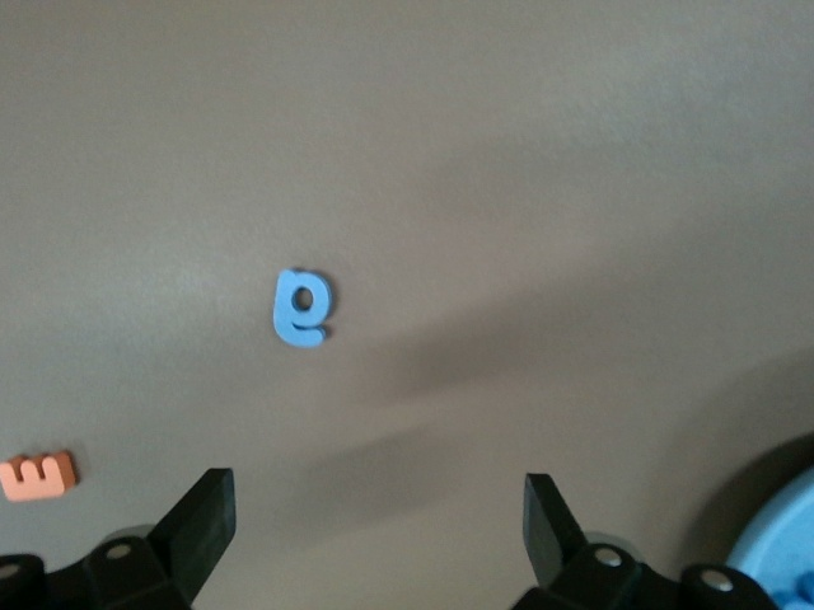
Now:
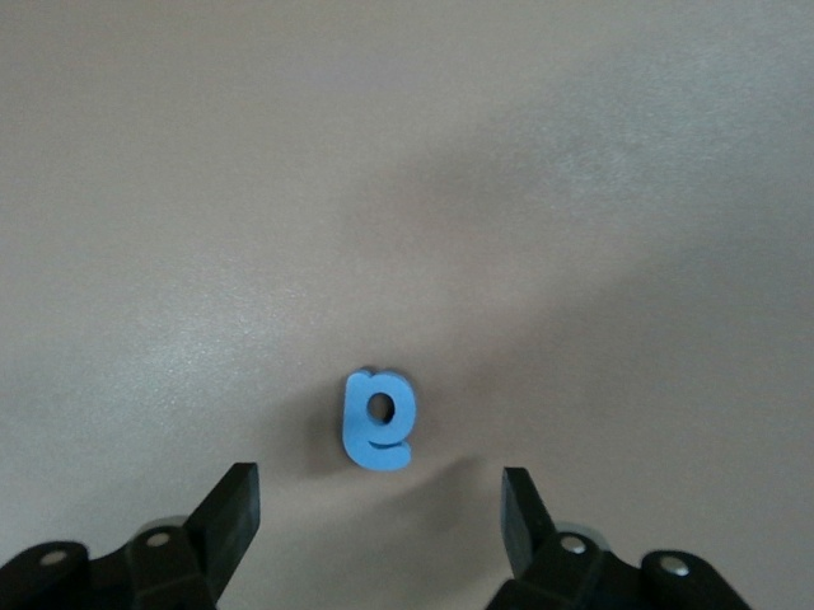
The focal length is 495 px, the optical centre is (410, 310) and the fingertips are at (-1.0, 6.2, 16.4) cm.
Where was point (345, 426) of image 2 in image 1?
[275, 309]
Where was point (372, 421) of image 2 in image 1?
[295, 307]
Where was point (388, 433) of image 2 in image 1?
[307, 318]
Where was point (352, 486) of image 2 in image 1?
[279, 357]
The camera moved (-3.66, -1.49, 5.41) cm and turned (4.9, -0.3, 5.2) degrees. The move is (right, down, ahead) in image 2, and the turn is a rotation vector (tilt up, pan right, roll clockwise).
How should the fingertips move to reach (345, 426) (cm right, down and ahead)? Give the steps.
In image 1: (275, 309)
Lens distortion: small
Corrected for the turn = (275, 309) rotated by (-4.9, 0.3, -5.2) degrees = (280, 364)
Parallax in x = 280 − 345 = -65 px
Pixels from centre = 280 − 410 = -130 px
Depth = (focal length × move right − pixels from centre × move ahead) ÷ parallax = (495 × (-3.66) − (-130) × 5.41) ÷ (-65) = (-1811.7 − (-703.3)) ÷ (-65) = -1108.4 ÷ (-65) = 17.1 cm
Right of the camera = (x − centre x) × depth ÷ focal length = (345 − 410) × 17.1 ÷ 495 = -2.2 cm
Down from the camera = (y − centre y) × depth ÷ focal length = (426 − 310) × 17.1 ÷ 495 = 4.0 cm
From the fingertips = (right, down, depth) − fingertips = (-2.2, 4.0, 17.1) − (-1.0, 6.2, 16.4) = (-1.2, -2.2, 0.7) cm
Between the fingers? no
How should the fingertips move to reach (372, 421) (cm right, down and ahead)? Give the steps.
In image 1: (295, 307)
Lens distortion: small
Corrected for the turn = (295, 307) rotated by (-4.9, 0.3, -5.2) degrees = (299, 360)
Parallax in x = 299 − 372 = -73 px
Pixels from centre = 299 − 410 = -111 px
Depth = (focal length × move right − pixels from centre × move ahead) ÷ parallax = (495 × (-3.66) − (-111) × 5.41) ÷ (-73) = (-1811.7 − (-600.51)) ÷ (-73) = -1211.19 ÷ (-73) = 16.6 cm
Right of the camera = (x − centre x) × depth ÷ focal length = (372 − 410) × 16.6 ÷ 495 = -1.3 cm
Down from the camera = (y − centre y) × depth ÷ focal length = (421 − 310) × 16.6 ÷ 495 = 3.7 cm
From the fingertips = (right, down, depth) − fingertips = (-1.3, 3.7, 16.6) − (-1.0, 6.2, 16.4) = (-0.3, -2.5, 0.2) cm
Between the fingers? no
